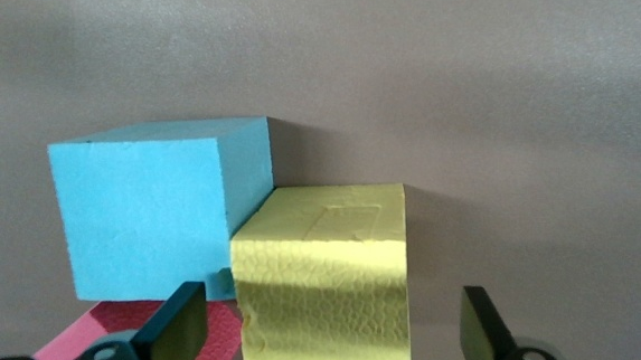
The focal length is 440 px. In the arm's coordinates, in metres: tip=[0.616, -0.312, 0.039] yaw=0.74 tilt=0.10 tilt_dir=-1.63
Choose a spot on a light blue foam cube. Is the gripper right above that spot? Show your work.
Light blue foam cube: at (158, 200)
Spot straight below the gripper: (334, 308)
Error right in the picture ≈ -0.058 m
Error up in the picture ≈ 0.046 m
Picture right, in the arm's axes = (cos(yaw), sin(yaw)) = (cos(0.74), sin(0.74)) = (0.738, 0.674)
Picture up, in the arm's axes = (-sin(yaw), cos(yaw)) = (-0.674, 0.738)
Move = error right · picture right + error up · picture up = -0.058 · (0.738, 0.674) + 0.046 · (-0.674, 0.738) = (-0.074, -0.005) m
Target = tip + move = (0.616, -0.312) + (-0.074, -0.005) = (0.542, -0.317) m
Distance to move = √((-0.074)² + (-0.005)²) = 0.074 m
Lined up (within 0.02 m)? 0.074 ≥ 0.02, so no
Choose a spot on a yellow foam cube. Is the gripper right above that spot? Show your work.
Yellow foam cube: at (326, 291)
Spot straight below the gripper: (334, 308)
Error right in the picture ≈ 0.000 m
Error up in the picture ≈ 0.016 m
Picture right, in the arm's axes = (cos(yaw), sin(yaw)) = (cos(0.74), sin(0.74)) = (0.738, 0.674)
Picture up, in the arm's axes = (-sin(yaw), cos(yaw)) = (-0.674, 0.738)
Move = error right · picture right + error up · picture up = 0.000 · (0.738, 0.674) + 0.016 · (-0.674, 0.738) = (-0.011, 0.012) m
Target = tip + move = (0.616, -0.312) + (-0.011, 0.012) = (0.605, -0.300) m
Distance to move = √((-0.011)² + 0.012²) = 0.016 m
Lined up (within 0.02 m)? 0.016 < 0.02, so yes
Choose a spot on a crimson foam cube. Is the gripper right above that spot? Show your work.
Crimson foam cube: at (214, 354)
Spot straight below the gripper: (334, 308)
Error right in the picture ≈ -0.059 m
Error up in the picture ≈ -0.036 m
Picture right, in the arm's axes = (cos(yaw), sin(yaw)) = (cos(0.74), sin(0.74)) = (0.738, 0.674)
Picture up, in the arm's axes = (-sin(yaw), cos(yaw)) = (-0.674, 0.738)
Move = error right · picture right + error up · picture up = -0.059 · (0.738, 0.674) + (-0.036) · (-0.674, 0.738) = (-0.019, -0.066) m
Target = tip + move = (0.616, -0.312) + (-0.019, -0.066) = (0.597, -0.378) m
Distance to move = √((-0.019)² + (-0.066)²) = 0.069 m
Lined up (within 0.02 m)? 0.069 ≥ 0.02, so no
